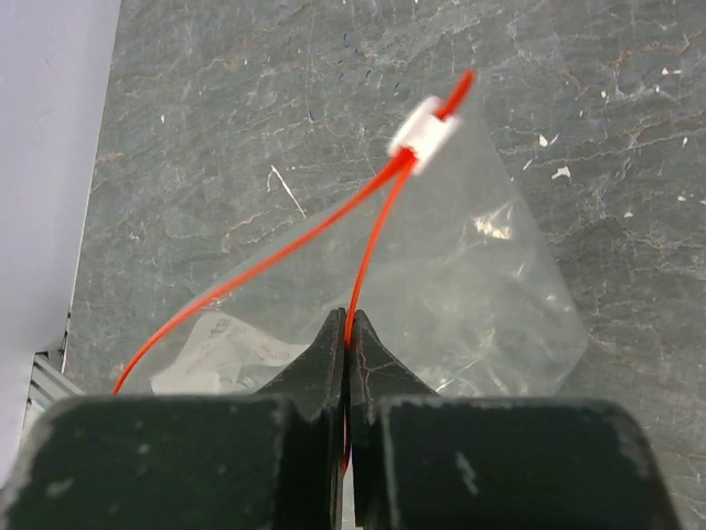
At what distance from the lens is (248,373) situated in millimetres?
409

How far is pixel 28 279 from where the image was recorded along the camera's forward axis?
2.057 ft

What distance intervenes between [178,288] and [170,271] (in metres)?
0.025

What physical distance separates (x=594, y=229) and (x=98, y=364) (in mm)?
590

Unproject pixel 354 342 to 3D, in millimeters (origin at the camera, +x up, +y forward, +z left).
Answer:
(-20, 113, 0)

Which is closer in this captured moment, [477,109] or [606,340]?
[606,340]

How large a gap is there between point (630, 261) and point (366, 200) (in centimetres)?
19.0

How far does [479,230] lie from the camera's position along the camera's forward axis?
0.983ft

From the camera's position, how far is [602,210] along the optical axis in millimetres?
260

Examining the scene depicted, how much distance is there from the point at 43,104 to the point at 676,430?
78.2 cm

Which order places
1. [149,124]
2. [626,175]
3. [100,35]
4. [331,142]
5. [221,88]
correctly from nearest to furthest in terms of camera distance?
[626,175]
[331,142]
[221,88]
[149,124]
[100,35]

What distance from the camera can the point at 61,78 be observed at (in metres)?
0.611

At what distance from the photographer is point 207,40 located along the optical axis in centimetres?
47.4

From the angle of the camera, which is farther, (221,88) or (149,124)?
(149,124)

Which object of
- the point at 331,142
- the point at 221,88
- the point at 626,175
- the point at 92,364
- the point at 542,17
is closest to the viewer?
the point at 626,175

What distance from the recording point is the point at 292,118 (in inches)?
15.74

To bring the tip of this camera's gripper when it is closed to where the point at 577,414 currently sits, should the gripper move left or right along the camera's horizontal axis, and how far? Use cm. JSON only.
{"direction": "right", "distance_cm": 1.9}

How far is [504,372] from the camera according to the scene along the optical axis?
0.939 ft

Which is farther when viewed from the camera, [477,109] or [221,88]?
[221,88]

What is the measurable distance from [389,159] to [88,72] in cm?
55.6

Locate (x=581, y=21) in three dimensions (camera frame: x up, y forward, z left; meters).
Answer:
(0.156, 0.271, -0.146)

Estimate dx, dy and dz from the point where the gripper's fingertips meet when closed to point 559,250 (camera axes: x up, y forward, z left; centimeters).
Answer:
(2.7, 12.2, -13.3)

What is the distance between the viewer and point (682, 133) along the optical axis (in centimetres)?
24.1

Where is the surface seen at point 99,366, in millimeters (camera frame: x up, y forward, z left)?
(-131, 562, 333)

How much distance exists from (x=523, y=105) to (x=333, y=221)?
0.165 metres

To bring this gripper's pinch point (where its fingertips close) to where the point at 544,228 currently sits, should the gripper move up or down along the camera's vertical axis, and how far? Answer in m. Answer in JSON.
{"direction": "up", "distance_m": 0.042}

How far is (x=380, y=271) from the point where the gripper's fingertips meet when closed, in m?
0.195
